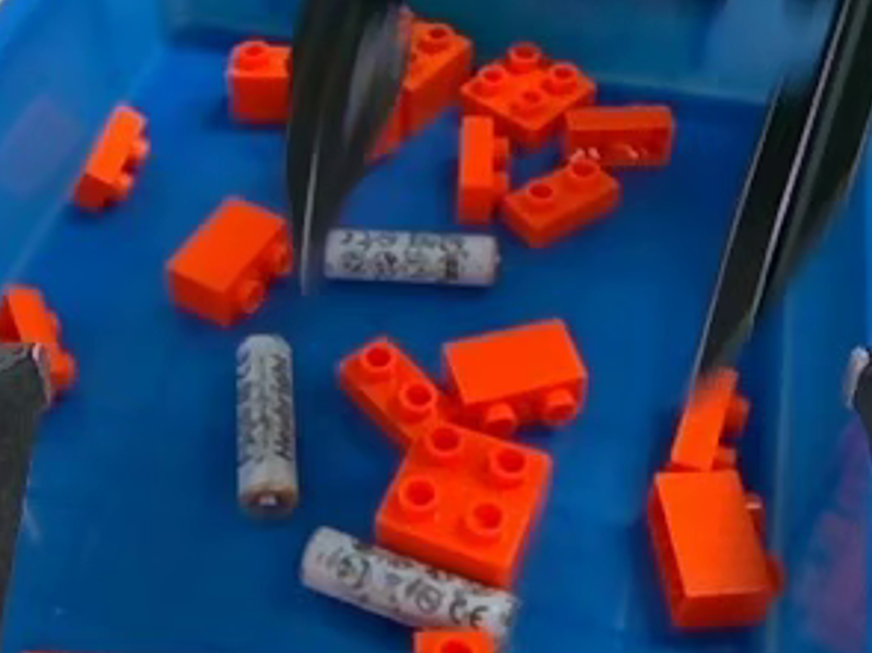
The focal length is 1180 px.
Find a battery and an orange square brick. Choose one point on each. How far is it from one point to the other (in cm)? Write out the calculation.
Battery: at (264, 361), depth ≈ 28.2 cm
Orange square brick: at (226, 267), depth ≈ 30.4 cm
Offset across the image ≈ 2.6 cm
Depth offset = 30.4 − 28.2 = 2.2 cm
Distance = √(offset across the image² + depth offset²) = √(2.6² + 2.2²) = 3.4 cm
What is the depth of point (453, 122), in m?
0.355
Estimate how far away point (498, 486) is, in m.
0.252
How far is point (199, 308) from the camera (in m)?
0.307
